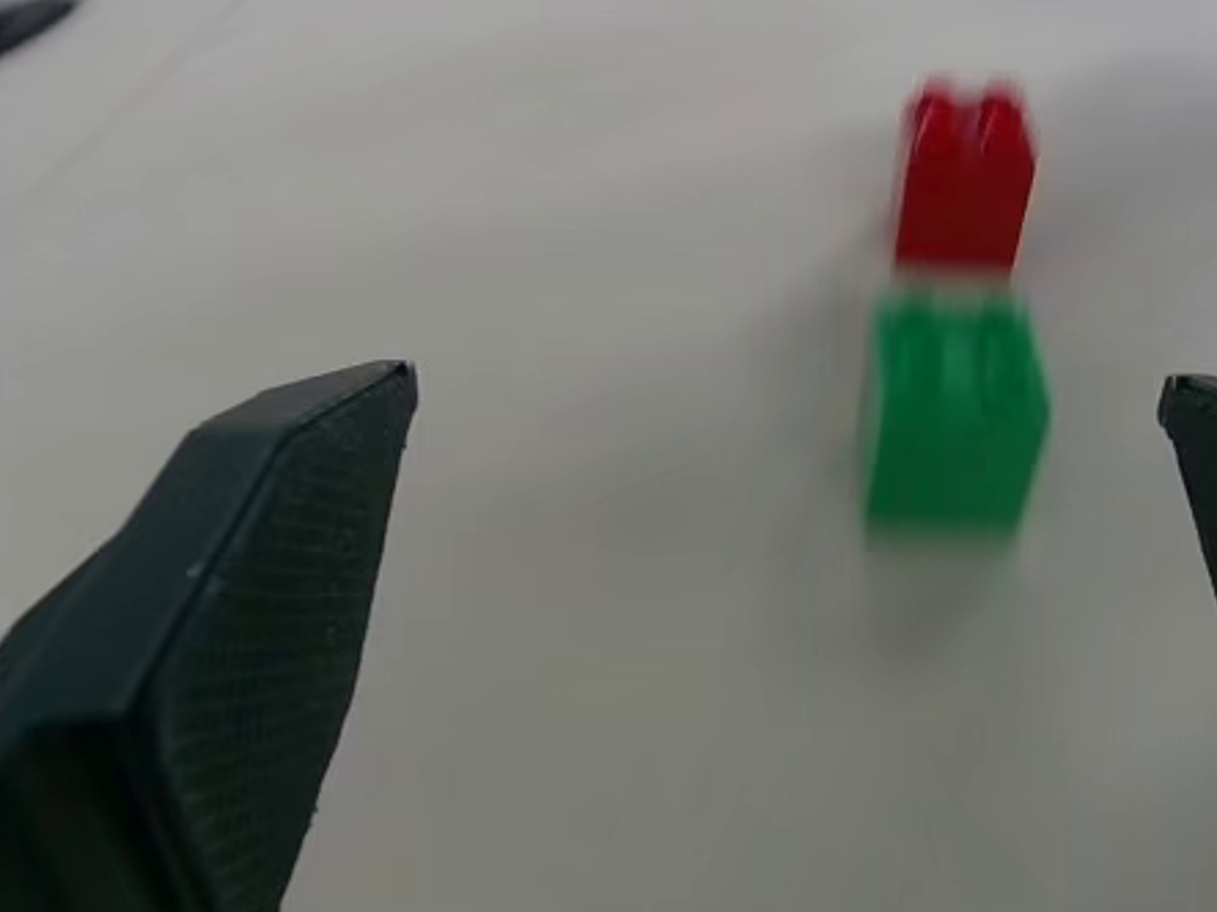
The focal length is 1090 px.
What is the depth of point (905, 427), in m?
0.204
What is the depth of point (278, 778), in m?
0.069
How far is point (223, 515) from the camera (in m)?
0.066
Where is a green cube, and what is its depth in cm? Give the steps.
Pixel: (954, 421)
Opposite edges: (956, 295), (956, 531)
Span in the image = 531 - 295 = 236 px
Actual span ≈ 4.8 cm
Depth = focal length × actual span / span in the image = 1090 × 4.8 / 236 = 22.2 cm
